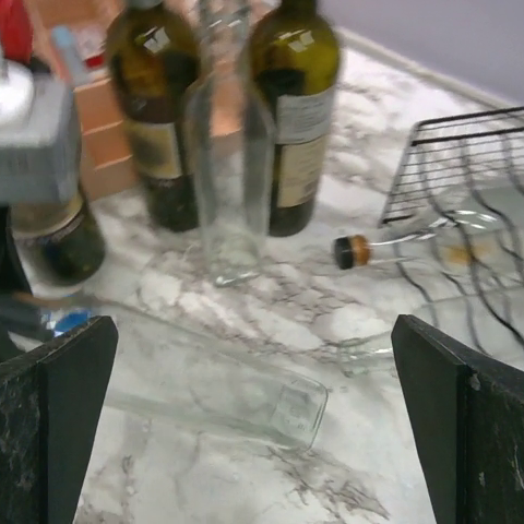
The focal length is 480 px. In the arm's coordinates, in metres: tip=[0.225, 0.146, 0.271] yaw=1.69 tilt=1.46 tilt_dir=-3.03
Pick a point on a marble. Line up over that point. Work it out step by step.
Marble: pixel (171, 474)
Spot straight below the gripper: (250, 475)
Offset right in the picture ≈ -0.061 m
Offset up in the picture ≈ 0.000 m
Picture right, in the arm's axes = (cos(yaw), sin(yaw)) = (cos(1.69), sin(1.69)) = (-0.119, 0.993)
Picture up, in the arm's axes = (-sin(yaw), cos(yaw)) = (-0.993, -0.119)
Move = offset right * picture right + offset up * picture up = -0.061 * (-0.119, 0.993) + 0.000 * (-0.993, -0.119) = (0.007, -0.061) m
New position = tip + move = (0.225, 0.146) + (0.007, -0.061) = (0.232, 0.085) m
Distance to move = sqrt(0.007^2 + (-0.061)^2) = 0.061 m
Already lined up (within 0.02 m)? 0.061 >= 0.02, so no
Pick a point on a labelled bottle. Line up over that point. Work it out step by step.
Labelled bottle: pixel (294, 46)
Spot straight below the gripper: (250, 475)
Offset right in the picture ≈ 0.022 m
Offset up in the picture ≈ 0.236 m
Picture right, in the arm's axes = (cos(yaw), sin(yaw)) = (cos(1.69), sin(1.69)) = (-0.119, 0.993)
Picture up, in the arm's axes = (-sin(yaw), cos(yaw)) = (-0.993, -0.119)
Move = offset right * picture right + offset up * picture up = 0.022 * (-0.119, 0.993) + 0.236 * (-0.993, -0.119) = (-0.237, -0.006) m
New position = tip + move = (0.225, 0.146) + (-0.237, -0.006) = (-0.012, 0.140) m
Distance to move = sqrt((-0.237)^2 + (-0.006)^2) = 0.237 m
Already lined up (within 0.02 m)? 0.237 >= 0.02, so no
